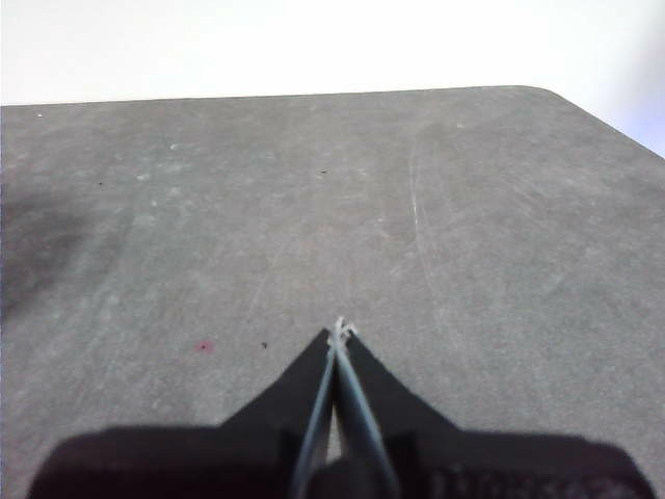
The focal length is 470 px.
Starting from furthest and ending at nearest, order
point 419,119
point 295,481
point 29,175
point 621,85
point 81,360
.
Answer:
1. point 621,85
2. point 419,119
3. point 29,175
4. point 81,360
5. point 295,481

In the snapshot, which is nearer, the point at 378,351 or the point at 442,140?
the point at 378,351

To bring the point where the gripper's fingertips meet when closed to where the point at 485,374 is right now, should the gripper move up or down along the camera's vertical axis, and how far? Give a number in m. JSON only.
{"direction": "down", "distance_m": 0.046}

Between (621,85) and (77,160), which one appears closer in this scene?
(77,160)

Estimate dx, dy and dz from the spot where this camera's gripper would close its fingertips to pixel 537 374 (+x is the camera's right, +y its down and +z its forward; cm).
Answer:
(11.2, 4.6, 13.4)

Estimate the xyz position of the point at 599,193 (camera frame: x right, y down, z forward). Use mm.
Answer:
(245, -51, 448)

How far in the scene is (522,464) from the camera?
0.05 meters

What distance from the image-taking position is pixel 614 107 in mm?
759

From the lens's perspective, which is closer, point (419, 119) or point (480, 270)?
point (480, 270)

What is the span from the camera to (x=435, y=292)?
32.9 centimetres

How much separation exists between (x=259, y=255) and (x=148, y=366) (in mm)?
122

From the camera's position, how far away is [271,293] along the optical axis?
32.8cm

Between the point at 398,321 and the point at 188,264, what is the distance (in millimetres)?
166

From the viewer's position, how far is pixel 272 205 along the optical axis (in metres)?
0.43

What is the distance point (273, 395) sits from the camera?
0.294 feet

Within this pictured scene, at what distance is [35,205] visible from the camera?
0.43 m

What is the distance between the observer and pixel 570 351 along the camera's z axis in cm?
28.2

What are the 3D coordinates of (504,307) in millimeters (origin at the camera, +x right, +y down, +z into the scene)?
(110, 40, 315)

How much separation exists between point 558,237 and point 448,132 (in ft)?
0.81

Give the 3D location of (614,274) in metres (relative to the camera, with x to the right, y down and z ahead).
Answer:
(0.199, 0.020, 0.343)

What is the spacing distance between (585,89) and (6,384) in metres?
0.81

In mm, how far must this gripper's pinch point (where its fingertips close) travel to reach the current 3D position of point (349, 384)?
35

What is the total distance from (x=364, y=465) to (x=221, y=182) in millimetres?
421

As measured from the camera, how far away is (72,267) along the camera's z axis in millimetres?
353

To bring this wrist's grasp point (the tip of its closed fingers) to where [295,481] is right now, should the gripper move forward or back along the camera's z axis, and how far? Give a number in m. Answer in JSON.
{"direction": "back", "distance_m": 0.063}

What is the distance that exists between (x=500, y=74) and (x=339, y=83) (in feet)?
0.81

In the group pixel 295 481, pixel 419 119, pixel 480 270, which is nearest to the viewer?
pixel 295 481
